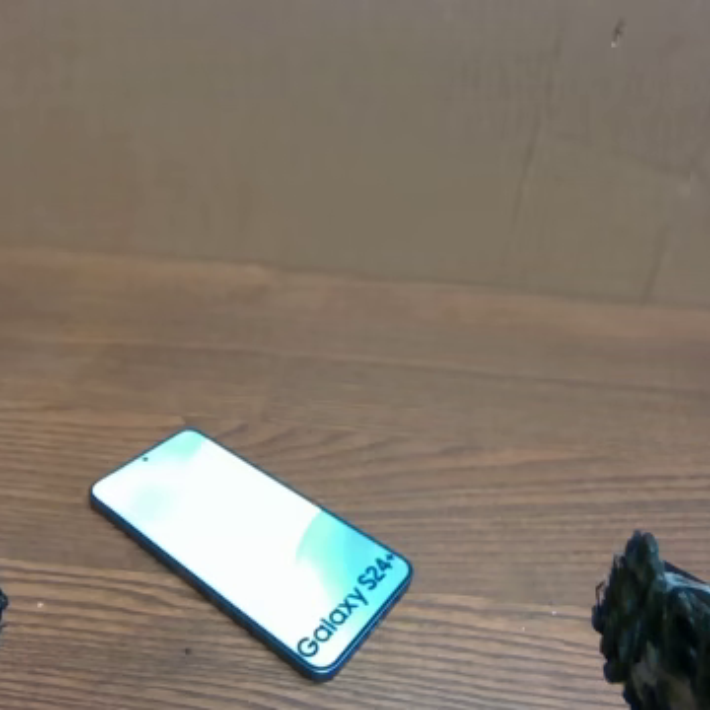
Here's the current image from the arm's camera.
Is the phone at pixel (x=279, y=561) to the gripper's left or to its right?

Left.

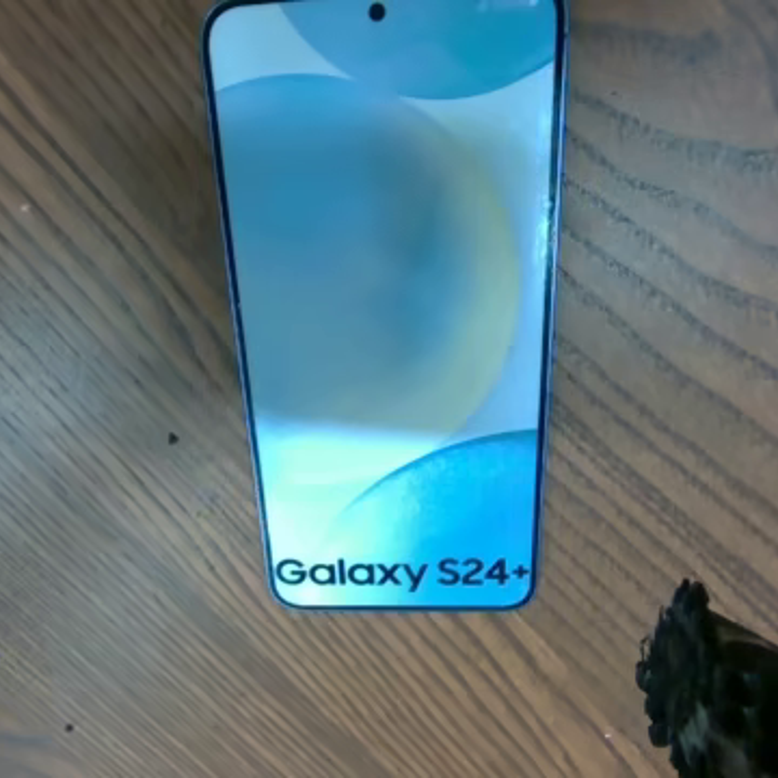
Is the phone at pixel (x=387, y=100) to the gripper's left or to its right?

Right.

